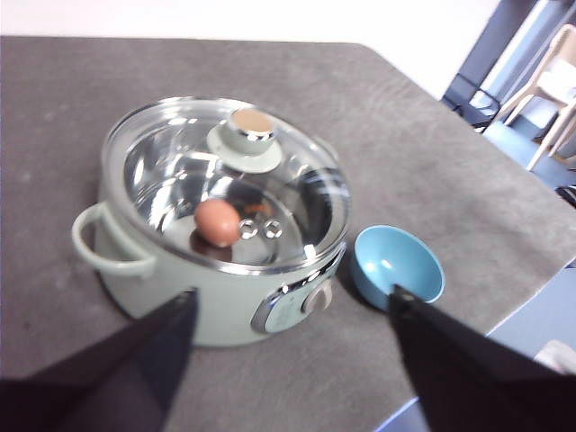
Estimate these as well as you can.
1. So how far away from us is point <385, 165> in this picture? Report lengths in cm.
~75.9 centimeters
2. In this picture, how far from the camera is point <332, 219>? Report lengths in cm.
~42.5 centimeters
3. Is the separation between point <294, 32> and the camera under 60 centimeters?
no
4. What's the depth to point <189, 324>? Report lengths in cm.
~12.0 centimeters
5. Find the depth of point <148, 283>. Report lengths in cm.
~33.4 centimeters
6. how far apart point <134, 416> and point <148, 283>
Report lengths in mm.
~258 millimeters
